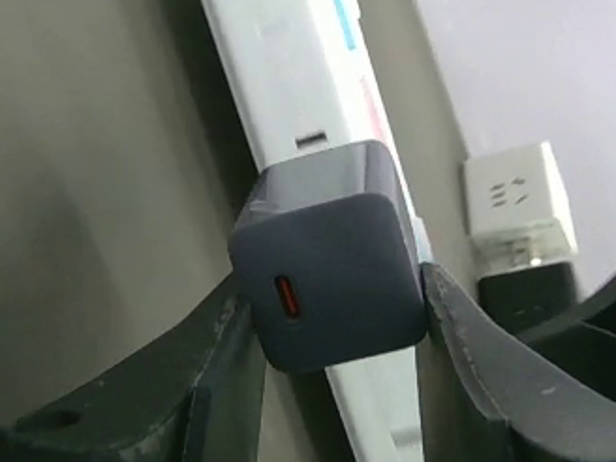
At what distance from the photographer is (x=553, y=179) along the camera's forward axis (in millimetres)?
473

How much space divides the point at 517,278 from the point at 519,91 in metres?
0.18

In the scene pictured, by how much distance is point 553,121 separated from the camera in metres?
0.56

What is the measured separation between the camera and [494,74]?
55.0 cm

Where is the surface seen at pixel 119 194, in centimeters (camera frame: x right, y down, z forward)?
(-4.1, -0.8, 16.3)

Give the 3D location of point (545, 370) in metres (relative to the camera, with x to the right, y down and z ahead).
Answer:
(0.029, 0.017, 0.091)

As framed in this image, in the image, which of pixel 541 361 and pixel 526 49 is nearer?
pixel 541 361

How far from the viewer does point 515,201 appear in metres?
0.46

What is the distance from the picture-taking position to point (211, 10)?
0.19 metres

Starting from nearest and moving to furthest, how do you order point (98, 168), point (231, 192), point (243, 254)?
point (243, 254) → point (98, 168) → point (231, 192)

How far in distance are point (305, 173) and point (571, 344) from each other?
17.5cm

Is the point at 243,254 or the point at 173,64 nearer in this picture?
the point at 243,254

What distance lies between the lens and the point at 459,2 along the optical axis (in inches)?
20.80

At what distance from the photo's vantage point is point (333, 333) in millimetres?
126

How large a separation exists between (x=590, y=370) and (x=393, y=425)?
10.5cm

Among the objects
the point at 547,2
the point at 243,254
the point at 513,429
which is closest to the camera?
the point at 513,429

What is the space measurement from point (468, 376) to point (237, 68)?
0.12 m

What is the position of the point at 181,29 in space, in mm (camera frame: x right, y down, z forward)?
(-35, -56, 201)

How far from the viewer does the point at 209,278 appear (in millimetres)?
188

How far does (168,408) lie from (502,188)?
0.42m

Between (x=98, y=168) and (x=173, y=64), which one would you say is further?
(x=173, y=64)

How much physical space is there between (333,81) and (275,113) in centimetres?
1.7

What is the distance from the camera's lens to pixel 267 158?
0.20 metres
